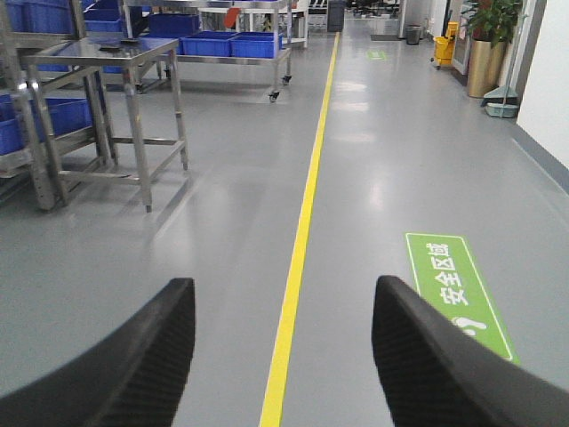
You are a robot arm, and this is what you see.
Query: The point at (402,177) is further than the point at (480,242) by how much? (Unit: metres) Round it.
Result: 0.6 metres
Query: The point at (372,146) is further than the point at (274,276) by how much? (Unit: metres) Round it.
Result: 1.4 metres
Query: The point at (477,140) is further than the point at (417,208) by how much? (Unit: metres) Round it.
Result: 1.0 metres
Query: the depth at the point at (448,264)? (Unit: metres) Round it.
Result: 1.9 metres
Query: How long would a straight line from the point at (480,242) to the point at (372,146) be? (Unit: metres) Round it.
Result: 1.3 metres
